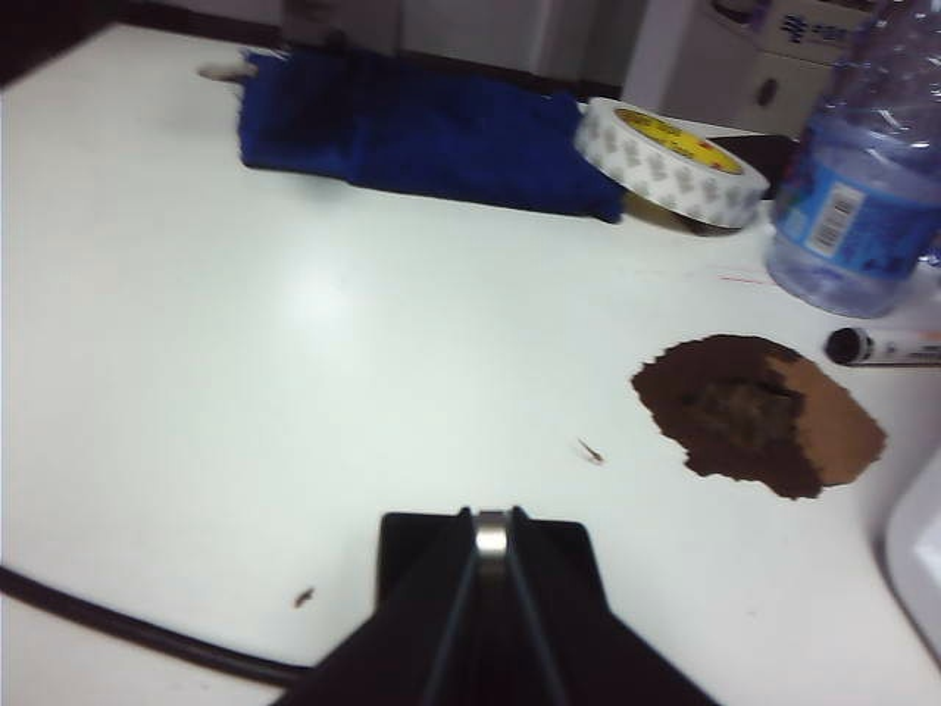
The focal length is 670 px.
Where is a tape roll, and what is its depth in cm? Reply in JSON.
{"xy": [671, 161], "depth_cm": 35.2}
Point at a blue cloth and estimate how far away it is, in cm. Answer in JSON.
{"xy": [418, 133], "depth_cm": 37.3}
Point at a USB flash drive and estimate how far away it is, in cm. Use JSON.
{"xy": [491, 533], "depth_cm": 9.1}
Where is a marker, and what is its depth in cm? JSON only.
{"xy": [882, 347], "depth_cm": 29.0}
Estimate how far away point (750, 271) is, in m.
0.350
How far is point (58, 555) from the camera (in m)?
0.150
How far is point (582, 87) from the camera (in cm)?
361.5
